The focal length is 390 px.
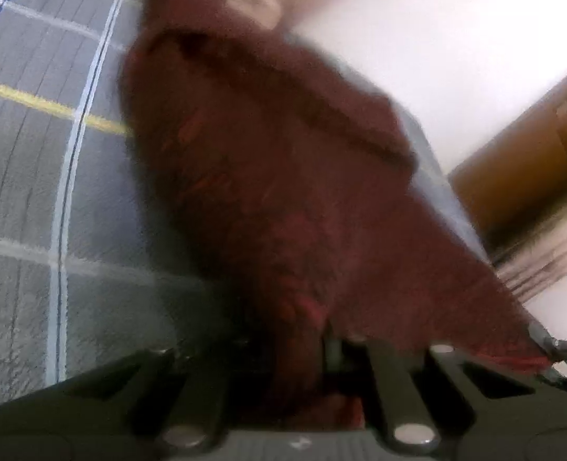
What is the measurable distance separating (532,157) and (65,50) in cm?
121.5

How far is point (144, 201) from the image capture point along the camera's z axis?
20.9cm

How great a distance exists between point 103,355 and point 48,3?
0.283m

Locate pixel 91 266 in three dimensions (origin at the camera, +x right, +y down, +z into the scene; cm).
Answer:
(-8.9, 1.7, 16.6)

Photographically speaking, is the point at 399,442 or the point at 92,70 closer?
the point at 399,442

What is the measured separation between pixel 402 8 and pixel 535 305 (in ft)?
4.494

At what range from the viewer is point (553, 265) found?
123.7 cm

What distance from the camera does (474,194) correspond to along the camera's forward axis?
1.104 metres

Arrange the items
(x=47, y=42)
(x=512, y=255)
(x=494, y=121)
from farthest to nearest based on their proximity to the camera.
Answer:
(x=512, y=255), (x=494, y=121), (x=47, y=42)

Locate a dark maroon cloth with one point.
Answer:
[273,171]

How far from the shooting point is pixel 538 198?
1174 mm

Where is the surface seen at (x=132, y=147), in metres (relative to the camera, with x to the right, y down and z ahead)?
(-0.093, -0.051, 0.226)

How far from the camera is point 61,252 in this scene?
0.159 meters

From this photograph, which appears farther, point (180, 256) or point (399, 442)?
point (180, 256)

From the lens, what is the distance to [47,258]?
0.152 meters

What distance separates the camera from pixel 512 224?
126.4 centimetres

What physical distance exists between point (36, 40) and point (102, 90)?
0.223 ft

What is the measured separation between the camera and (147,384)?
70mm
